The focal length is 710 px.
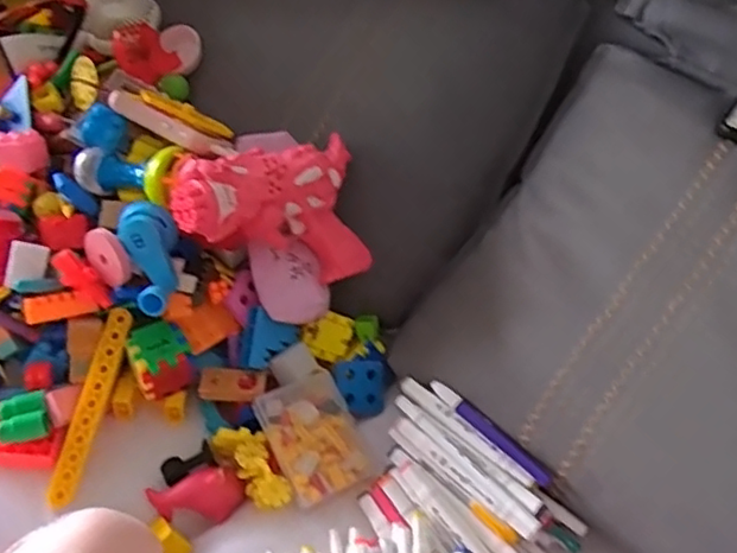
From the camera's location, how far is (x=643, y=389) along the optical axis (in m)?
0.563

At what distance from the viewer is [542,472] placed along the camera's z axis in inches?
23.42

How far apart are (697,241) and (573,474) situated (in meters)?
0.217

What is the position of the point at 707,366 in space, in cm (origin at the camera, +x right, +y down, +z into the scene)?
(26.4, 7.0, 55.2)

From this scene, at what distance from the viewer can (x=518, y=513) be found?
0.576 meters

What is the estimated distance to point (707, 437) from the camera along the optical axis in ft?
1.812

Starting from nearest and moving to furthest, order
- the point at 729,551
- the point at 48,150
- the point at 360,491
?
the point at 729,551 < the point at 360,491 < the point at 48,150

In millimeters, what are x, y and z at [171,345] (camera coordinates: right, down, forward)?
(-179, 63, 644)

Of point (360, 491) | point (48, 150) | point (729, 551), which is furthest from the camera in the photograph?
point (48, 150)

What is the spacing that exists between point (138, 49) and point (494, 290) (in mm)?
469

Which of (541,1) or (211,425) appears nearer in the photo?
(211,425)

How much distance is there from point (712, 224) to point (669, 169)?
0.218 ft

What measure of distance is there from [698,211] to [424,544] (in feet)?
1.176

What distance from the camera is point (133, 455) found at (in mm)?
675

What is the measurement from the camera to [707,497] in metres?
0.551

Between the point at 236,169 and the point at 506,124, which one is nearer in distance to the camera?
the point at 236,169

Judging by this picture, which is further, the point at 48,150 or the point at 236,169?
the point at 48,150

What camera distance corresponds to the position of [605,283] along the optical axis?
603 mm

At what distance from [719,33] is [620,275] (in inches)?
10.39

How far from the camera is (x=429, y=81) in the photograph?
30.76 inches

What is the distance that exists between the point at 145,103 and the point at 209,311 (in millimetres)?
210

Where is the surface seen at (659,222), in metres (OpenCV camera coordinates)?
(0.248, -0.046, 0.605)

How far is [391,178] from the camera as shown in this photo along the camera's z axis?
2.545 ft
